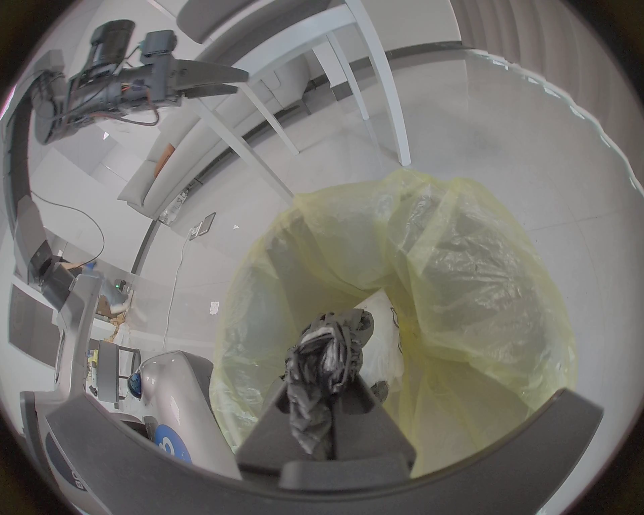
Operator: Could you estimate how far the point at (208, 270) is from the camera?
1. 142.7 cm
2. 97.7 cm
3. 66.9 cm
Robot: 3. 66.9 cm
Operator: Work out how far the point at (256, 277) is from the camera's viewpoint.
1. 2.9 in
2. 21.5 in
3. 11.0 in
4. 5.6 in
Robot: 4. 5.6 in
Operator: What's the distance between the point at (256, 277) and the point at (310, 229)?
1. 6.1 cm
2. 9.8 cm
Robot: 1. 6.1 cm
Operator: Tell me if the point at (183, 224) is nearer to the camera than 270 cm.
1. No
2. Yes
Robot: 2. Yes
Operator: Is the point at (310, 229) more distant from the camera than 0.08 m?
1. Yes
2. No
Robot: 1. Yes
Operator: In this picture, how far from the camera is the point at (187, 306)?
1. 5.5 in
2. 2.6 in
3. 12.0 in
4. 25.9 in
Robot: 4. 25.9 in
